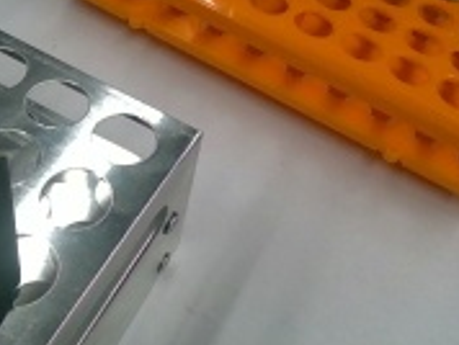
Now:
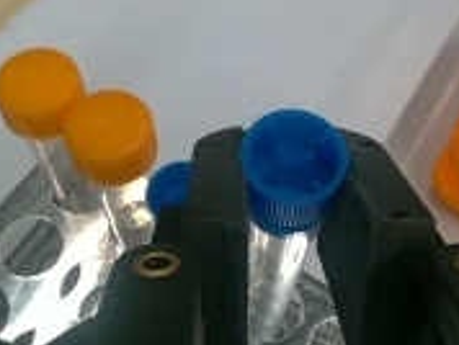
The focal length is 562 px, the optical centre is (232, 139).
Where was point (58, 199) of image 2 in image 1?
out of view
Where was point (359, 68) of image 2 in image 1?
out of view
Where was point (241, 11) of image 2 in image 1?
out of view
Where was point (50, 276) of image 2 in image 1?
out of view
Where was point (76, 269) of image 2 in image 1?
out of view
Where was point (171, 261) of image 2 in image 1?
on the gripper
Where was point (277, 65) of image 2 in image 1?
out of view
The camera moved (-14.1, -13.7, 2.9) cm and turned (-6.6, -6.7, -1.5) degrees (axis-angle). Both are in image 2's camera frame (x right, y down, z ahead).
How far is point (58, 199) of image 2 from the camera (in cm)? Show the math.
Match in image 1: out of view, so can't triangulate
Depth ≈ 16.9 cm
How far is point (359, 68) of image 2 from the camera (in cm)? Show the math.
Match in image 1: out of view, so can't triangulate
Depth ≈ 30.1 cm
